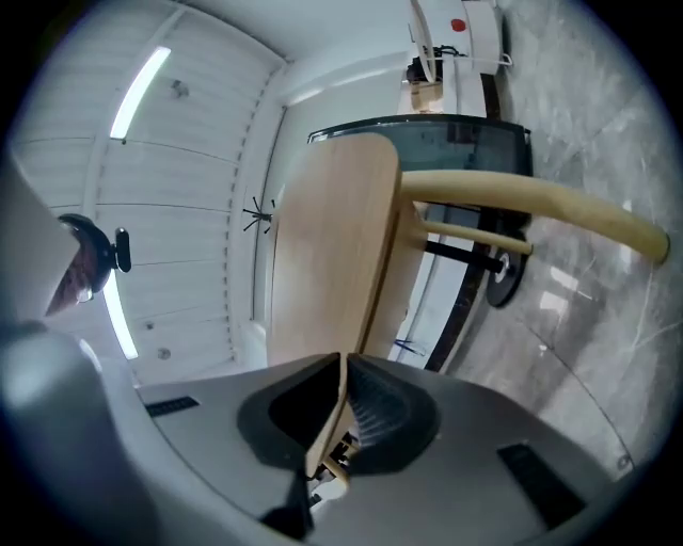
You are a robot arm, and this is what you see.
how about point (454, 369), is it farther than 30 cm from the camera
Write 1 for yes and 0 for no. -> 1
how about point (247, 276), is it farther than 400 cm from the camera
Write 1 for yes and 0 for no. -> 0
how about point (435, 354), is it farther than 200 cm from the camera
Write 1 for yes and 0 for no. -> 0
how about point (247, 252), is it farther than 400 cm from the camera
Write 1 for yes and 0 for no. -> 0
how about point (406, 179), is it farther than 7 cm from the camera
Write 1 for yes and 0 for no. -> 1
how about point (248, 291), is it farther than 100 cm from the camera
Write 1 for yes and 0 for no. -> 1
